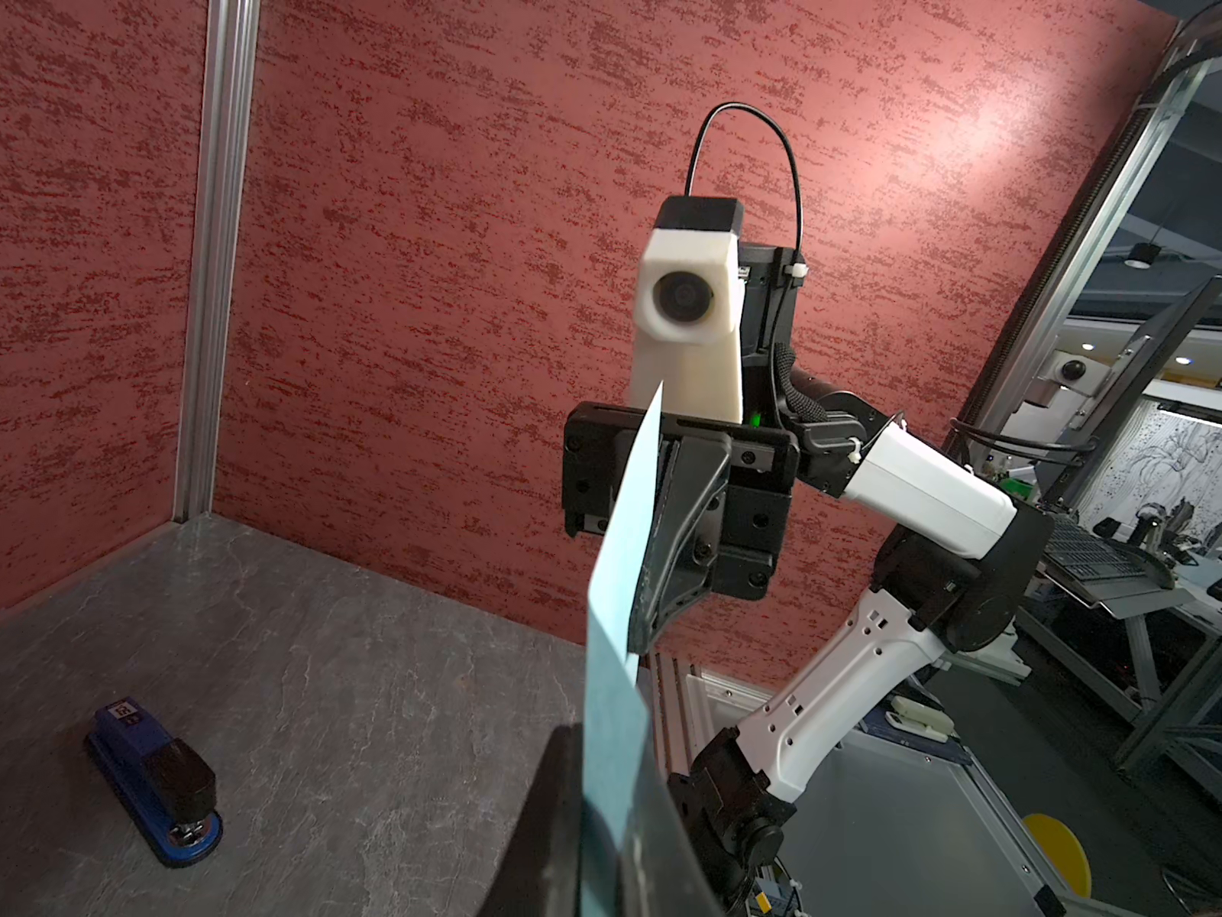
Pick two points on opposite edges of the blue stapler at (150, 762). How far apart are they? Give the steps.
Real size ≈ 15.0 cm
Opposite edges: (112, 704), (209, 852)
Apparent size = √((209 − 112)² + (852 − 704)²) = 177 px
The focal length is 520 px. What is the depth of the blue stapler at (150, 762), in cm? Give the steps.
Depth = focal length × real size ÷ apparent size = 520 × 15.0 ÷ 177 = 44.1 cm
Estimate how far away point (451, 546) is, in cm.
79.5
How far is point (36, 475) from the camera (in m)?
0.544
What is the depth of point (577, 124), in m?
0.628
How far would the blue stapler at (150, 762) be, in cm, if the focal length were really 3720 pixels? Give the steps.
Depth = focal length × real size ÷ apparent size = 3720 × 15.0 ÷ 177 = 315.3 cm
